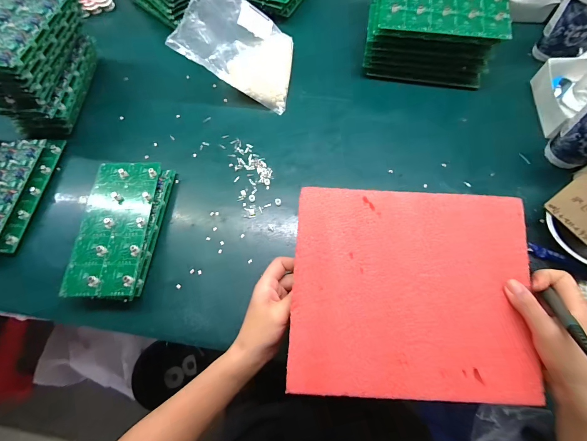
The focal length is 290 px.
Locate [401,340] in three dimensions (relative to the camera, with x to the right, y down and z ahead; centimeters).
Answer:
(11.3, 12.5, 29.8)

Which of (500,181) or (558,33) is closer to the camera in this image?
(500,181)

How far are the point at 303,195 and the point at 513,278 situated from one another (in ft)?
0.813

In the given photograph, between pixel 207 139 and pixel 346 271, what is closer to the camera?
pixel 346 271

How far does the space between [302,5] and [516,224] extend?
70.6cm

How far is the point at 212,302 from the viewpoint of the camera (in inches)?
17.59

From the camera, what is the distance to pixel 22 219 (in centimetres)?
49.2

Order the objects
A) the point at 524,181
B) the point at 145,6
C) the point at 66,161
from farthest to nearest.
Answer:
the point at 145,6 → the point at 66,161 → the point at 524,181

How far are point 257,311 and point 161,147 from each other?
405 millimetres

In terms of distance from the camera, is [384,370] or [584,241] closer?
[384,370]

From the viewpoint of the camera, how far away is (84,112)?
60.5 centimetres

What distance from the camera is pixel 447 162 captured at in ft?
1.714

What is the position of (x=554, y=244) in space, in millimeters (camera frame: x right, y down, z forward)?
(397, 37, 434)

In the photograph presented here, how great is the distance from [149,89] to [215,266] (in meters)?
0.444

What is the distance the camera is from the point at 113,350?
3.301 ft

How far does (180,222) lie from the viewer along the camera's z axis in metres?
0.486

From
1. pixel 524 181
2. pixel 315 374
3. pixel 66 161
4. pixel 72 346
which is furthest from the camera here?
pixel 72 346

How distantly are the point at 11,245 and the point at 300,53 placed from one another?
649 mm

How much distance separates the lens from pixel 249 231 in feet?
1.572

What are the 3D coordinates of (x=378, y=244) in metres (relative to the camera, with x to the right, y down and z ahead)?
(0.094, 0.026, 0.316)

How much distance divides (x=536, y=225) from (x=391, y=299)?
342 mm

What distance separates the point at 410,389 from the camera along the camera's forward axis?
0.285m

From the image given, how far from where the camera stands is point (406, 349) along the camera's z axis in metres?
0.296
